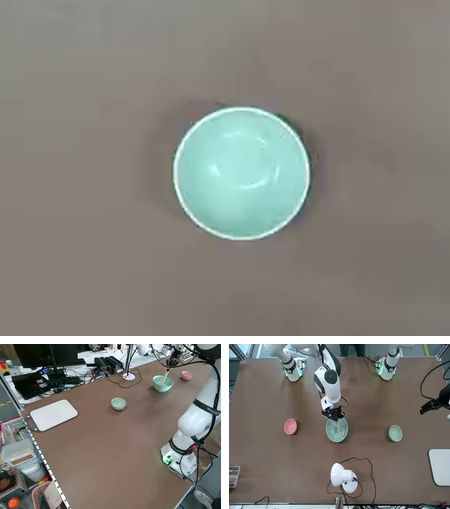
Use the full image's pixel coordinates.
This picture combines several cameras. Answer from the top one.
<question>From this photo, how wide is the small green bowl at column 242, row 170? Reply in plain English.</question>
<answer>About 12.9 cm.</answer>
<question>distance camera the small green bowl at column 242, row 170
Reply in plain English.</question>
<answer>It's 60.0 cm away.</answer>
